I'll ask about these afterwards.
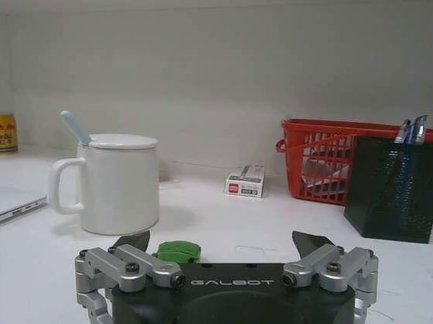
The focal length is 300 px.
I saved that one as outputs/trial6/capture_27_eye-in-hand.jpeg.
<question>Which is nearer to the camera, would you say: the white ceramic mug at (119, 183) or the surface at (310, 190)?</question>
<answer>the white ceramic mug at (119, 183)</answer>
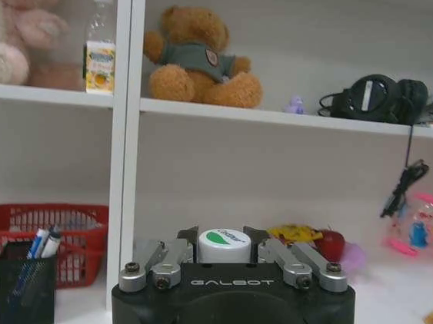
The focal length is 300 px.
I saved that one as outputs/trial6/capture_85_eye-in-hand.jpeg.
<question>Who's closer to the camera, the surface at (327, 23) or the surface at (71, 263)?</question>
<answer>the surface at (71, 263)</answer>
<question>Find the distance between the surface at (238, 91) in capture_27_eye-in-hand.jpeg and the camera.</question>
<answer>approximately 61.9 cm</answer>
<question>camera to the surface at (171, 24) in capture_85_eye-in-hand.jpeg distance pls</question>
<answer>approximately 60.9 cm</answer>
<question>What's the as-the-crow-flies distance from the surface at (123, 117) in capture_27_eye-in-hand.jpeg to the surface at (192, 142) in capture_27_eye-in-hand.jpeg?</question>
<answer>approximately 17.5 cm</answer>
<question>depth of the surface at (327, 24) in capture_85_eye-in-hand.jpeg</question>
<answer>approximately 76.8 cm</answer>
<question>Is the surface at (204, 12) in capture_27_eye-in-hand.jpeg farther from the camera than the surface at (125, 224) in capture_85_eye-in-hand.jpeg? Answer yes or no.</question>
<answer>yes</answer>
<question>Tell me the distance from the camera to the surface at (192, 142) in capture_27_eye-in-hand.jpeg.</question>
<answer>approximately 66.6 cm</answer>
